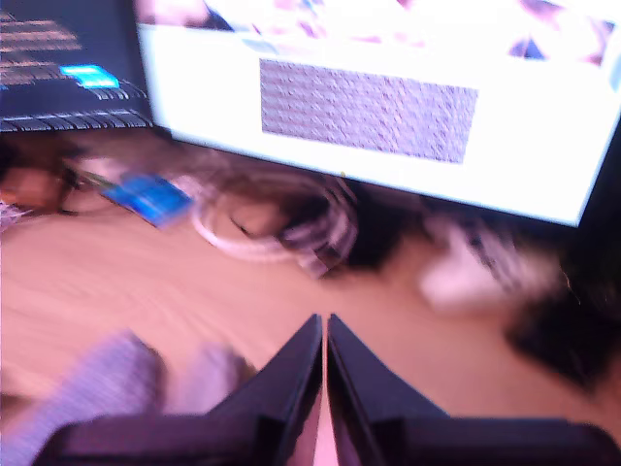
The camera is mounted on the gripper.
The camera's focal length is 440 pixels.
depth of the point at column 168, row 358
Use centimetres. -> 45.8 centimetres from the camera.
Estimate the camera's range to the point at column 582, row 313. Use centimetres. -> Estimated at 45.4 centimetres.
which is nearer, the point at column 349, row 349 or the point at column 110, row 231 -> Looks like the point at column 349, row 349.
In this picture, how far from the camera is the point at column 342, row 279 in centimetres? -> Roughly 55.0 centimetres from the viewpoint.
the camera and the point at column 166, row 212 less than 50 centimetres apart? Write 1 for yes and 0 for no. -> 0
Tell me the distance from the viewpoint to the point at column 35, row 264. Use centimetres. -> Roughly 58.5 centimetres from the viewpoint.
Estimate, in the real 3D scene, the distance from the point at column 110, row 231 to the point at column 166, row 212. Use centimetres. -> Close to 8.4 centimetres.
